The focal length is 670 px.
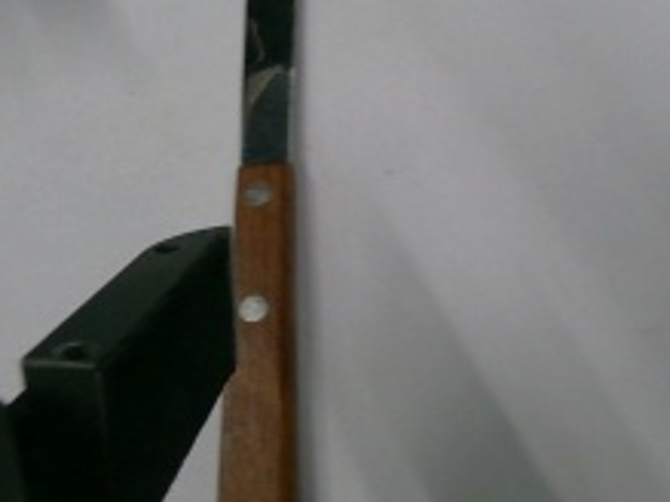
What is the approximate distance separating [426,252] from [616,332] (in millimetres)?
45

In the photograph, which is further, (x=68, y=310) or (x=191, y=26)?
(x=191, y=26)

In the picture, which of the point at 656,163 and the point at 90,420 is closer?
the point at 90,420

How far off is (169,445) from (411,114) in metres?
0.109

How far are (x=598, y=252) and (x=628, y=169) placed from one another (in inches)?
0.86

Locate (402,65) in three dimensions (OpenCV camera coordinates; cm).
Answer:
(1.8, -4.8, 17.0)

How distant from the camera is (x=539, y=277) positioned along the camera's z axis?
0.144 meters

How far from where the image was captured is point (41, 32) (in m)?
0.202

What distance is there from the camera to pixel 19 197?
18.4 cm

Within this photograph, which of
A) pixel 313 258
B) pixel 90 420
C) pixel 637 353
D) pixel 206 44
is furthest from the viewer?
pixel 206 44

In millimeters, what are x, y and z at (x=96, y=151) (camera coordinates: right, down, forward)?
(-62, -27, 183)

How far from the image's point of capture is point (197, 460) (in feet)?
0.487

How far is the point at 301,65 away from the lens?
0.581 feet

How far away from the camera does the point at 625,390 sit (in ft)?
0.432

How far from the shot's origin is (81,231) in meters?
0.175

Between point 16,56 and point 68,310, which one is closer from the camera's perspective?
point 68,310

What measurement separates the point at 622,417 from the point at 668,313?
0.024 m

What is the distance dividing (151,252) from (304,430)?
6.9 cm

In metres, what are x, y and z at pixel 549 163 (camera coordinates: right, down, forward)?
(0.051, -0.021, 0.151)

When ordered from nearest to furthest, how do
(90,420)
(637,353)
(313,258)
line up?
(90,420) < (637,353) < (313,258)

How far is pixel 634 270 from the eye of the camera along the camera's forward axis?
0.139 m

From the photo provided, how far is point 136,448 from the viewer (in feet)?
0.238

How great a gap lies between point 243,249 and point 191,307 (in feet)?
0.234
